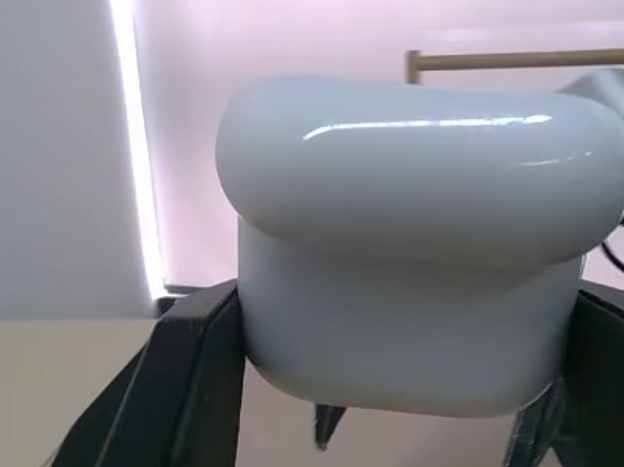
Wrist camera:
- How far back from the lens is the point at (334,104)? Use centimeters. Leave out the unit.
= 7.8
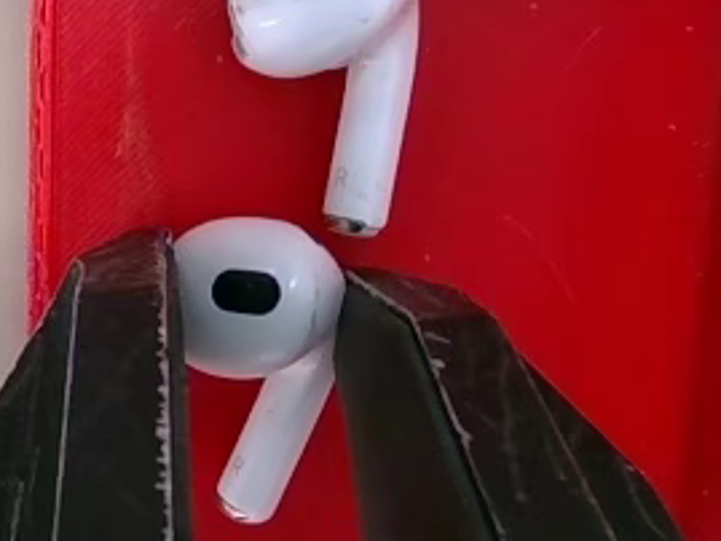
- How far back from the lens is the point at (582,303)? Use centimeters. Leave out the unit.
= 11.7
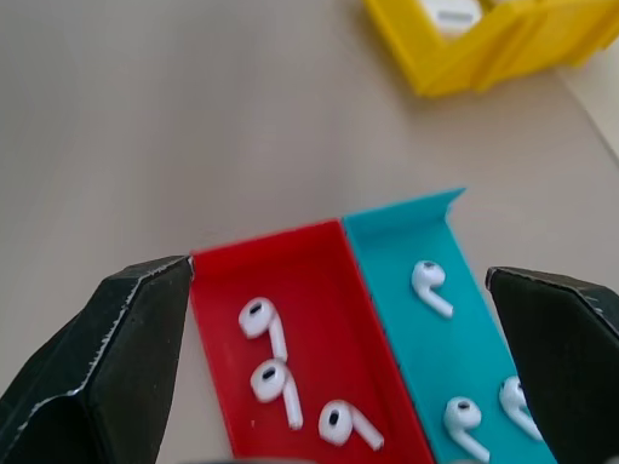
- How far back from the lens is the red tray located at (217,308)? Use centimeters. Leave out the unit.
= 22.1
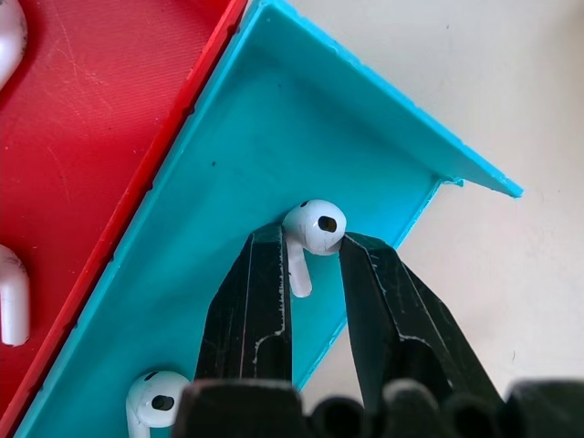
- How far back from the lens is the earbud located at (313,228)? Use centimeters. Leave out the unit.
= 9.4
